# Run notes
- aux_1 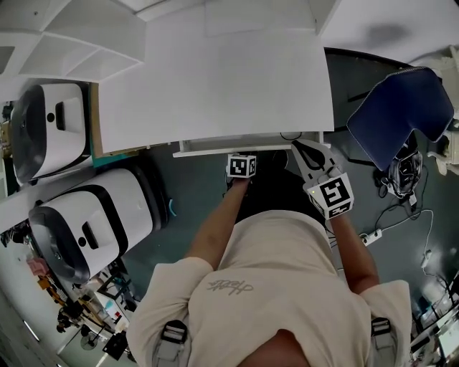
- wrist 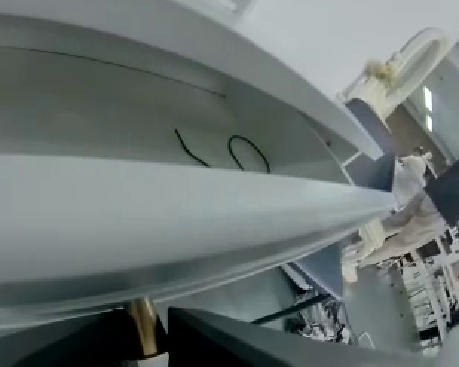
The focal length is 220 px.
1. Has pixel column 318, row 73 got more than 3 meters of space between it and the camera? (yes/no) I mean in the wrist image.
no
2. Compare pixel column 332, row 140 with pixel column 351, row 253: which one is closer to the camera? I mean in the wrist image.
Pixel column 332, row 140 is nearer.
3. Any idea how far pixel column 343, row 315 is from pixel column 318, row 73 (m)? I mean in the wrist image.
It comes to 1.422 meters.
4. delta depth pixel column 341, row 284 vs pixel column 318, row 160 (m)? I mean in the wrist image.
By about 0.467 meters.
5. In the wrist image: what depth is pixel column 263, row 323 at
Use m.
Approximately 0.825 meters.
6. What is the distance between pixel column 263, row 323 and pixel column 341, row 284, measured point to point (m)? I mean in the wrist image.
approx 0.324 meters
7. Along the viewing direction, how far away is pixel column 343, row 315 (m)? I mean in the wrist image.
Somewhere near 1.365 meters.
